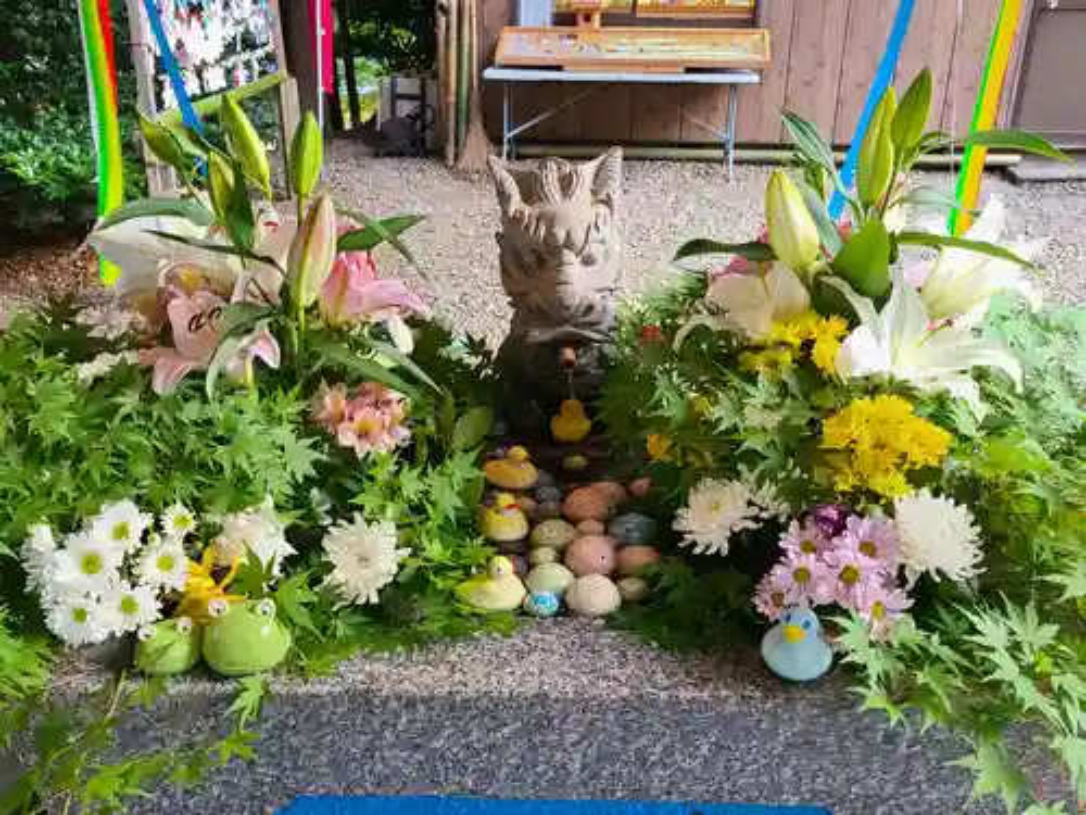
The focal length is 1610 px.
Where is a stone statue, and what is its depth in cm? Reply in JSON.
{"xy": [557, 281], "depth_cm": 206.9}
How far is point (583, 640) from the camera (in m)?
1.836
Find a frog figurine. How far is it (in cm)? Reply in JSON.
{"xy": [244, 637], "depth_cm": 175.0}
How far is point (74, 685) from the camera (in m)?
1.760
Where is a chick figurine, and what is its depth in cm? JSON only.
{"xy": [798, 646], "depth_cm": 173.6}
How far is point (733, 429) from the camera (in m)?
1.822
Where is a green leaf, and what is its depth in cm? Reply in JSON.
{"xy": [961, 246], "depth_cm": 179.3}
